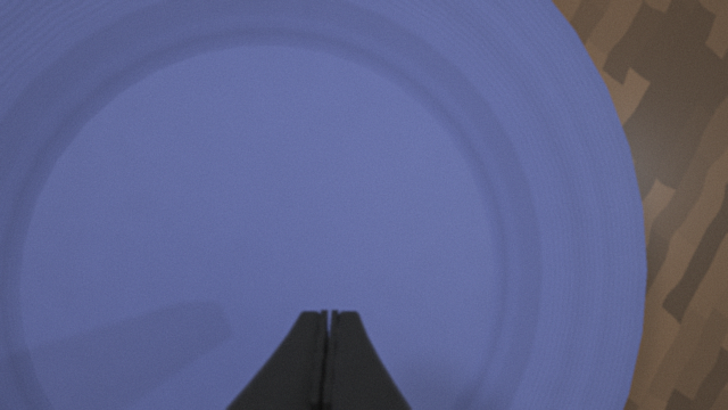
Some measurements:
(1) How far does the surface at (85, 358) sit from the plate at pixel (312, 201)? [inches] Round it. Digits only.
Solution: 3
(2) Estimate the distance between the camera and the plate at pixel (312, 201). [inches] Round it. Digits only.
Solution: 7
(3) How much distance lies between the surface at (214, 314) and the surface at (122, 47), point to point? [inches] Round it. Digits only.
Solution: 3
(4) Say the depth of the surface at (122, 47). [inches] Round it. Digits only.
Solution: 6
(5) Is the separation between the surface at (513, 329) and the camera under 5.1 inches? (Y/N)
Solution: N
